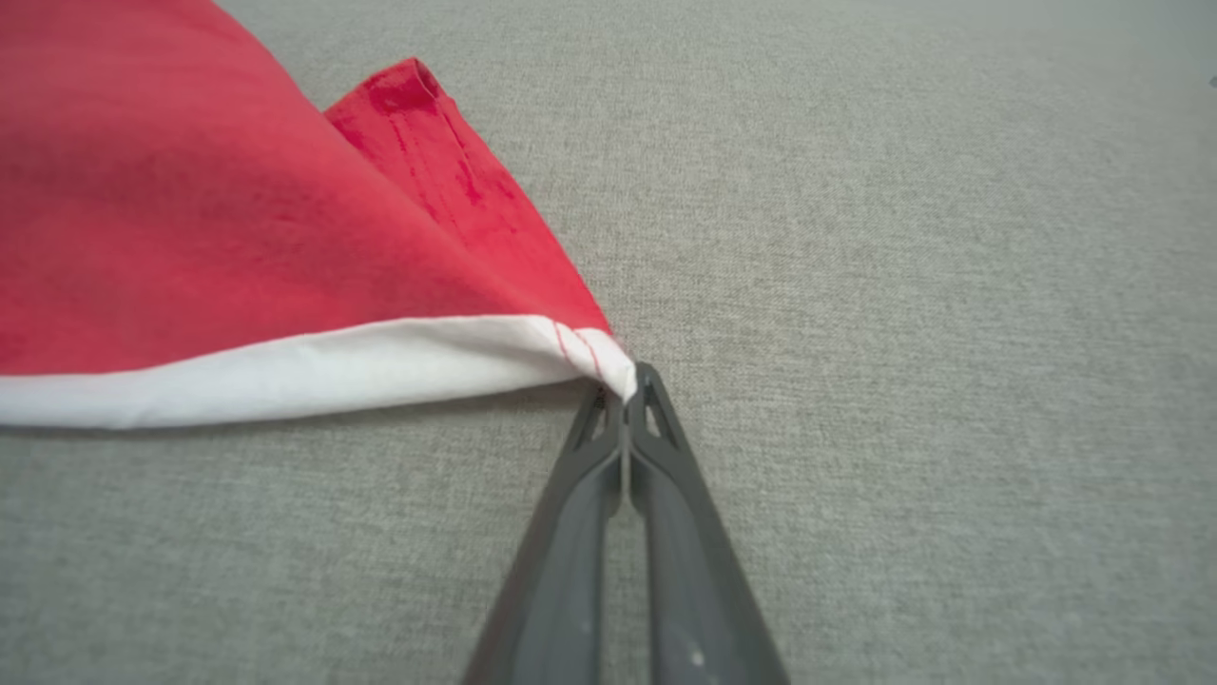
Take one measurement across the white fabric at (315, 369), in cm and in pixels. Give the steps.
Actual span: about 1.8 cm
Edges: (313, 334), (318, 413)
Apparent span = sqrt((318 - 313)^2 + (413 - 334)^2) = 79 px
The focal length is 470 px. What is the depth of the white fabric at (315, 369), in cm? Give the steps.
Distance = focal length * actual span / apparent span = 470 * 1.8 / 79 = 10.7 cm
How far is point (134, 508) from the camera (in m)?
0.099
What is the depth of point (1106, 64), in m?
0.256
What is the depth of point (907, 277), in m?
0.140
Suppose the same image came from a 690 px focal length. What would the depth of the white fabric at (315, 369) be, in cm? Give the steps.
Distance = focal length * actual span / apparent span = 690 * 1.8 / 79 = 15.7 cm
